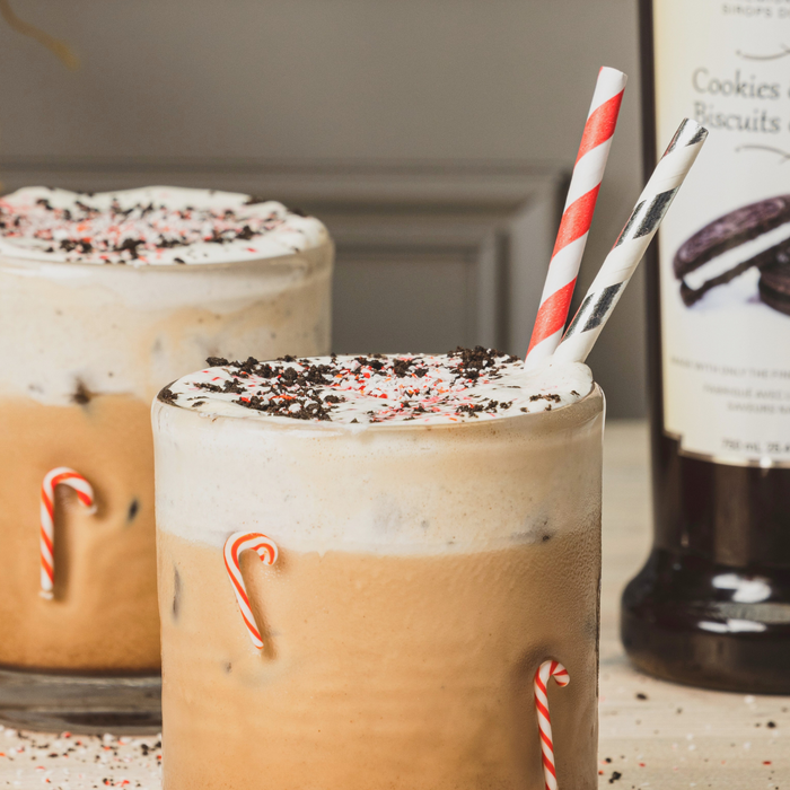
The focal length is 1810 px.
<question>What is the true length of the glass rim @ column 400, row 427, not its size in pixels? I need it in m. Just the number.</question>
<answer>0.082</answer>
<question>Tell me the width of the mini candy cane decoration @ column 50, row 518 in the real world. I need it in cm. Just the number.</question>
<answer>1.2</answer>
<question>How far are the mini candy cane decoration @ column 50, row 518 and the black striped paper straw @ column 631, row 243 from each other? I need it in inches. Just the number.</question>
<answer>5.8</answer>
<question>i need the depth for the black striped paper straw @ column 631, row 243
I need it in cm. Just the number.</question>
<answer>36.7</answer>
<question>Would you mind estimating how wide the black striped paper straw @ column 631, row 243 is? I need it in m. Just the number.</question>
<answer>0.006</answer>
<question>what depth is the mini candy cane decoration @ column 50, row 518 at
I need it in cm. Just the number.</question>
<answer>41.5</answer>
